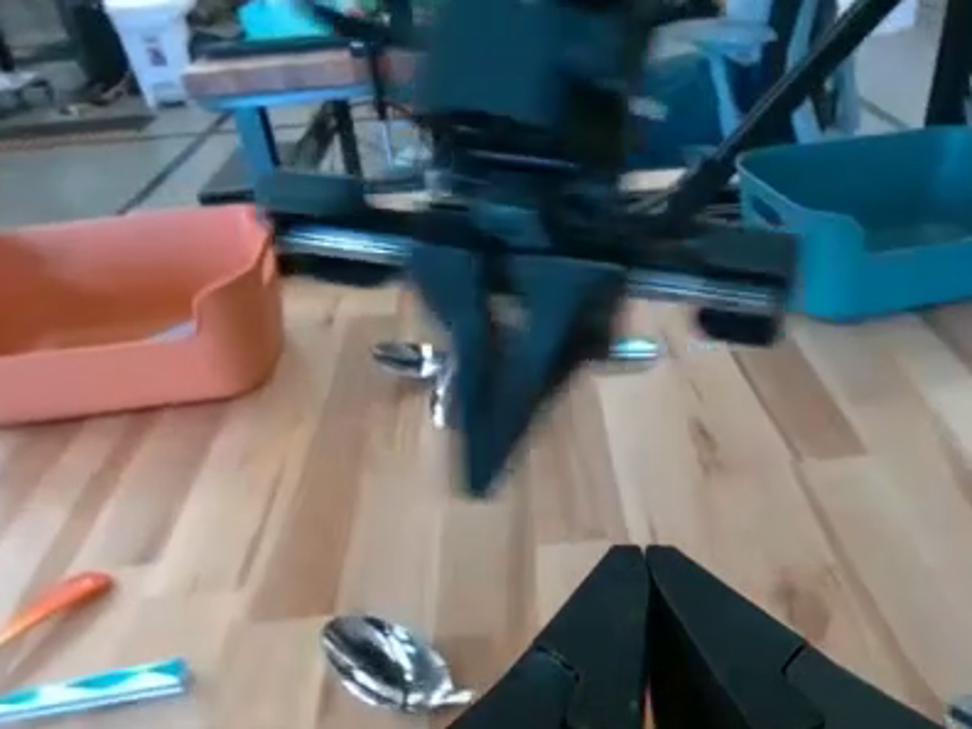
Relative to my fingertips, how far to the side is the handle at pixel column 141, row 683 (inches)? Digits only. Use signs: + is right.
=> -7.1
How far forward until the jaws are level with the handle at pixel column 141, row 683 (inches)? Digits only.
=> 6.3
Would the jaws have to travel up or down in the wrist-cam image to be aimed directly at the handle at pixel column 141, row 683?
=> down
